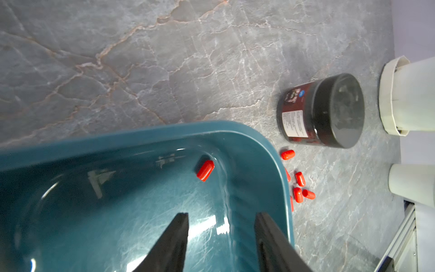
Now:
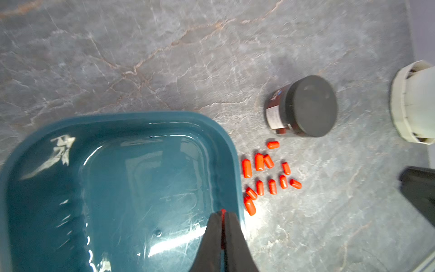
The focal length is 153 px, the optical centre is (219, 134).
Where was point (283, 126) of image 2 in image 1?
[307, 135]
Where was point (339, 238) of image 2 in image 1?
[342, 238]
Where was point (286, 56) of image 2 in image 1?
[297, 46]
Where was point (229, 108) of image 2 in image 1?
[239, 113]
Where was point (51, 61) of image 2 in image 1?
out of view
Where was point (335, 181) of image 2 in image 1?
[339, 183]
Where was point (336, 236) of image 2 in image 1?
[339, 237]
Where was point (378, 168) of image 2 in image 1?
[369, 163]
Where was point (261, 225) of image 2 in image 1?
hidden
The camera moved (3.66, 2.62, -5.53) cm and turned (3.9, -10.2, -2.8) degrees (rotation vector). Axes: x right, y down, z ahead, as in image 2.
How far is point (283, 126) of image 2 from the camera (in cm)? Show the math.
In image 1: (307, 135)
Lens distortion: small
With the camera's turn undone = (307, 135) rotated by (-3.9, 10.2, 2.8) degrees = (348, 152)
Parallax in x = 348 − 283 = 65 px
Pixels from centre = 348 − 219 = 129 px
Depth = (focal length × move right − pixels from centre × move ahead) / parallax = (153 × 3.66 − 129 × (-5.53)) / 65 = (559.98 − (-713.37)) / 65 = 1273.35 / 65 = 19.6 cm
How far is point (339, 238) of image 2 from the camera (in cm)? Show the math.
In image 1: (342, 238)
Lens distortion: small, but non-square pixels can throw off triangulation
Depth by eye ≈ 26.7 cm
